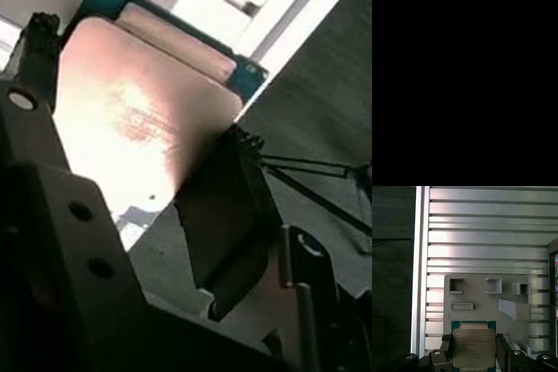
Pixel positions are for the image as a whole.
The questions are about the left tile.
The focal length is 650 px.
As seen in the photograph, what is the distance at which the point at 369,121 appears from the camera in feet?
4.723

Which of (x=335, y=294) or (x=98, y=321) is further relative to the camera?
(x=335, y=294)

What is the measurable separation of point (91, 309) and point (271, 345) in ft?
0.122

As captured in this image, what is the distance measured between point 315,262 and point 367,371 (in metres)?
0.027

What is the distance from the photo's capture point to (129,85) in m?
0.140

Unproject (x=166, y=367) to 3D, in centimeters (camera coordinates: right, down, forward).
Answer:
(-0.2, 1.9, 7.0)

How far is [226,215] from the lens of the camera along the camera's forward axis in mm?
140

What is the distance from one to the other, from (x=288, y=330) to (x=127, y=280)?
1.20 inches

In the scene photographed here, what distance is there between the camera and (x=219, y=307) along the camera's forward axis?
0.426ft

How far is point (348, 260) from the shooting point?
67.43 inches

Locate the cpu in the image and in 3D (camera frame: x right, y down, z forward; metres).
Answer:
[137,109], at (-0.011, -0.017, 0.144)

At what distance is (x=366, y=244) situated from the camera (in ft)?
5.502

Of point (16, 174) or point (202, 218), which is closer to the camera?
point (16, 174)

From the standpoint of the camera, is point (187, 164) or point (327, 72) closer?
point (187, 164)

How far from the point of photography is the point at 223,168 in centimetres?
14.7

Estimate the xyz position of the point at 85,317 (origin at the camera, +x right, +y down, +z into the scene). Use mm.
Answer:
(-11, 14, 70)

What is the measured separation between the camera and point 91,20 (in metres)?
0.130

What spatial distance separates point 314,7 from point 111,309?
357 mm
